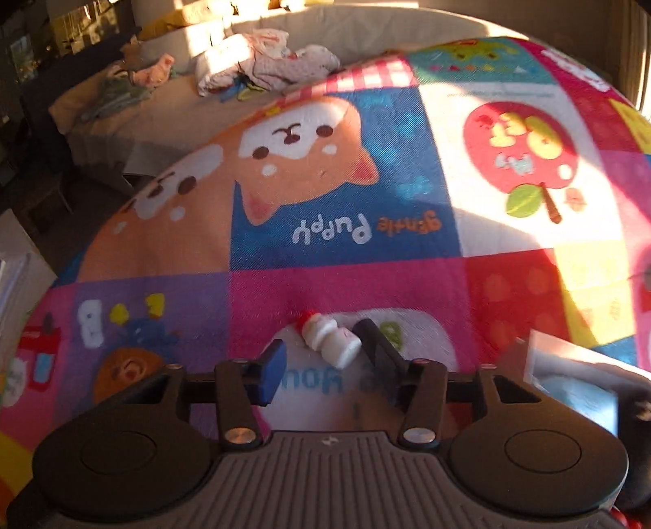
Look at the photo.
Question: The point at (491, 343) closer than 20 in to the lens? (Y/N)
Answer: Y

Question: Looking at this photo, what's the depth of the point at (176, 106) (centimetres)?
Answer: approx. 84.8 cm

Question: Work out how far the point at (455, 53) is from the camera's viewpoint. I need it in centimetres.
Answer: approx. 28.6 cm

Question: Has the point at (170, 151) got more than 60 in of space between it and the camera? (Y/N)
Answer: N

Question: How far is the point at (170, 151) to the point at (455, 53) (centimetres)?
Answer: approx. 73.1 cm

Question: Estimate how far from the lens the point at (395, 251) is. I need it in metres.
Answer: approx. 0.241 m

